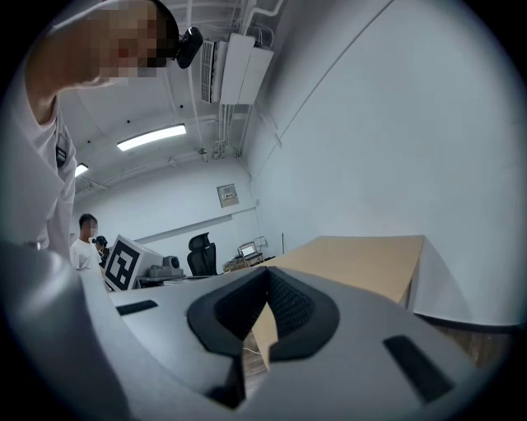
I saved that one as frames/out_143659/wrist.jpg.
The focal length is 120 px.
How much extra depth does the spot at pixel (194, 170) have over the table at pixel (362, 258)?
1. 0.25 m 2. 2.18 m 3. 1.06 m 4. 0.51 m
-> 2.
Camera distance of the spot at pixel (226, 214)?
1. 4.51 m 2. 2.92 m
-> 2.
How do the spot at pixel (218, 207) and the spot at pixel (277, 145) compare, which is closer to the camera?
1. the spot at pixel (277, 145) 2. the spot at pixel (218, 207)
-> 1.
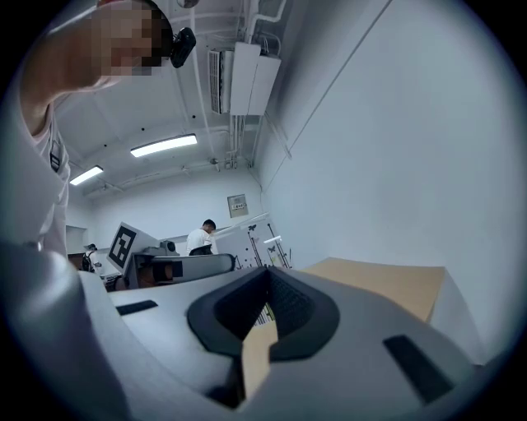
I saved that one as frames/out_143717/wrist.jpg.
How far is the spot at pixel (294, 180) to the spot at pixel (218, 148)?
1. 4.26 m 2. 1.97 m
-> 2.
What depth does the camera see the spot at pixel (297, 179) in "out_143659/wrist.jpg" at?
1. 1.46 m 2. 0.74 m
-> 1.
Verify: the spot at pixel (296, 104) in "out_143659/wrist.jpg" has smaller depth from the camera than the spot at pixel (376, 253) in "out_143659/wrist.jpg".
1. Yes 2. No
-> 2.
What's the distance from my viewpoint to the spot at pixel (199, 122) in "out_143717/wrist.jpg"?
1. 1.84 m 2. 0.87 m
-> 1.
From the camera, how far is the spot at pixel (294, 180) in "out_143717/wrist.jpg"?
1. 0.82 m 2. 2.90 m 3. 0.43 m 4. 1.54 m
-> 4.
